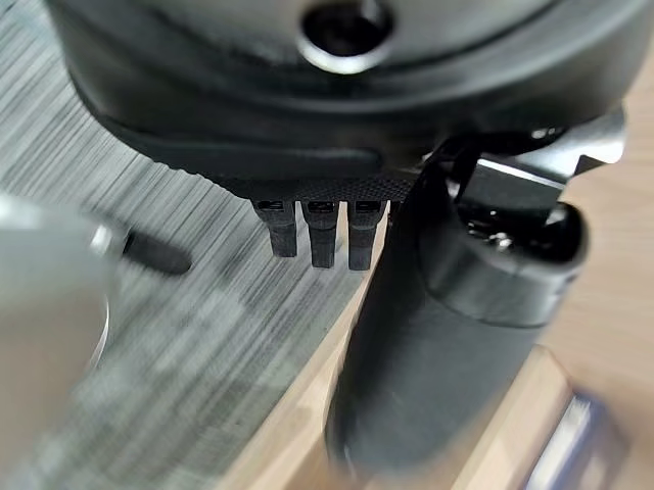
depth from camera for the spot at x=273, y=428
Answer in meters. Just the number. 0.693
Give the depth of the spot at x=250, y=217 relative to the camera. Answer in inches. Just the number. 25.5
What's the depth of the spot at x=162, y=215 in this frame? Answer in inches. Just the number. 22.5
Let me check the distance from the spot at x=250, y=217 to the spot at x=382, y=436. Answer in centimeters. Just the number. 61.6
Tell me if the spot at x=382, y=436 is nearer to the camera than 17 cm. yes
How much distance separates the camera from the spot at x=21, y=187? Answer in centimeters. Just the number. 47.6
